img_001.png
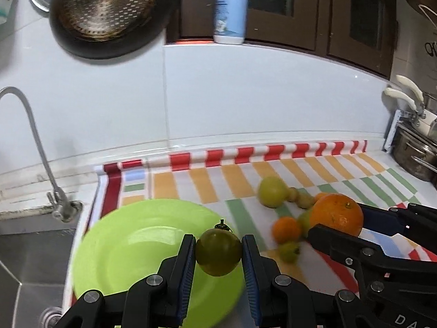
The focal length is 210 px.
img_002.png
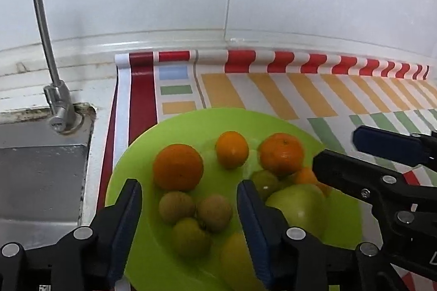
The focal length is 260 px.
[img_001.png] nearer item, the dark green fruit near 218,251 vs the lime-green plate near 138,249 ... the dark green fruit
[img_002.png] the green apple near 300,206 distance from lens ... 15.6 centimetres
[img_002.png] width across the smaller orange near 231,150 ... 3.1 centimetres
